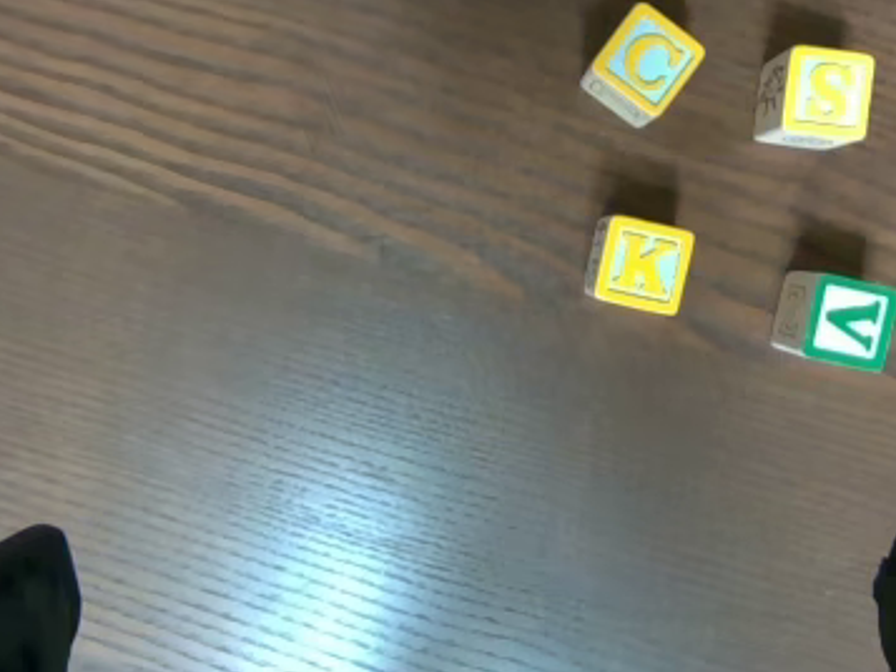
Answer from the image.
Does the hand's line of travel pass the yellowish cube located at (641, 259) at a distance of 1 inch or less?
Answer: no
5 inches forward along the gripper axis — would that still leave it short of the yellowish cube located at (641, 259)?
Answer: yes
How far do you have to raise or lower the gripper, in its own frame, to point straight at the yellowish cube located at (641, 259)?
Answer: 1.8 inches down
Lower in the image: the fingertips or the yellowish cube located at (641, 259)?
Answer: the fingertips
